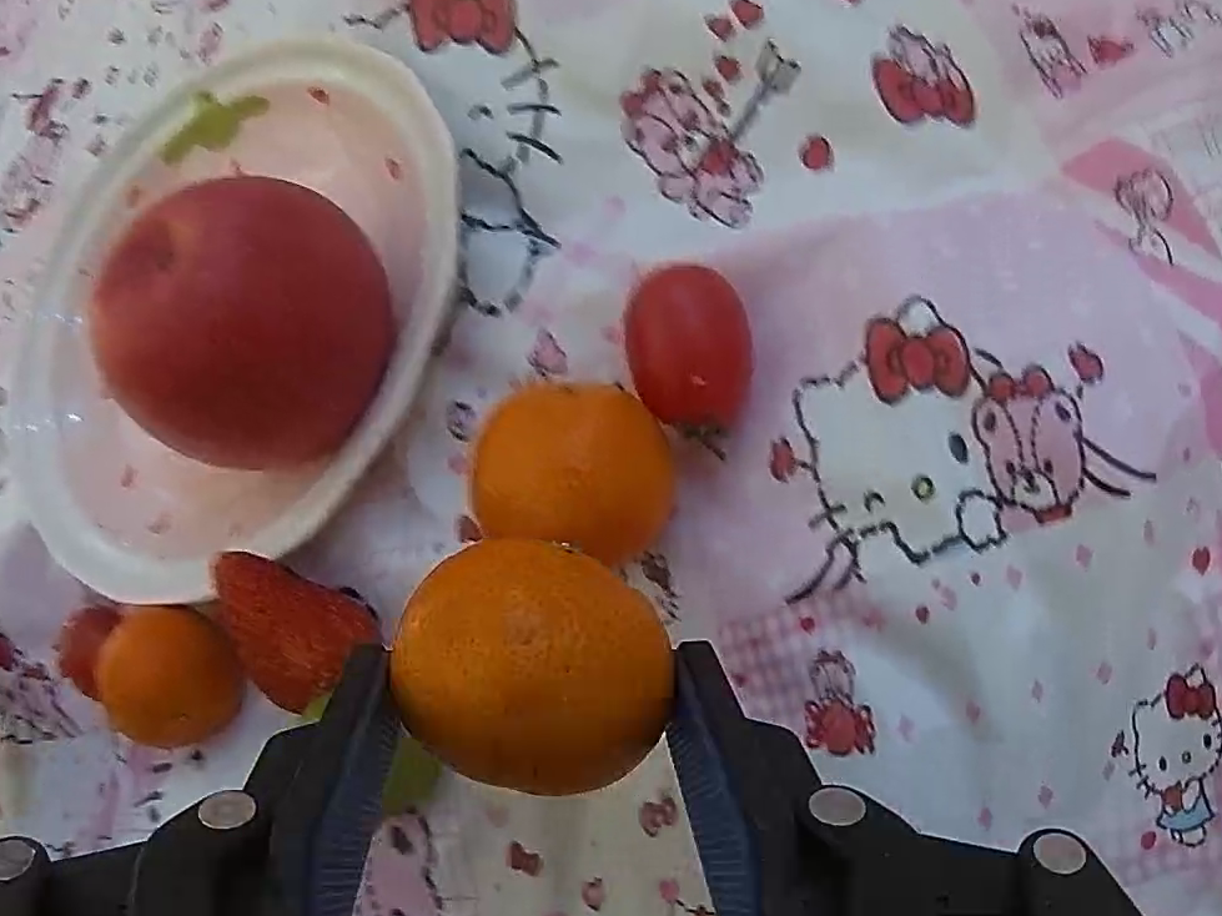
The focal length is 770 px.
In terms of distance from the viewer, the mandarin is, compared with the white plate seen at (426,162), closer.
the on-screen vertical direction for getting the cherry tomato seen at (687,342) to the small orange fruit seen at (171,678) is down
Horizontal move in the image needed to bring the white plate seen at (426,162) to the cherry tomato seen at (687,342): right.
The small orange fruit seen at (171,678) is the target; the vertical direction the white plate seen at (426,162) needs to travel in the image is down.
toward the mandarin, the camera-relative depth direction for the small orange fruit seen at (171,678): closer
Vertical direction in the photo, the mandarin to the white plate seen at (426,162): up.
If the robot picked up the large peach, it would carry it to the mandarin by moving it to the right in the frame.
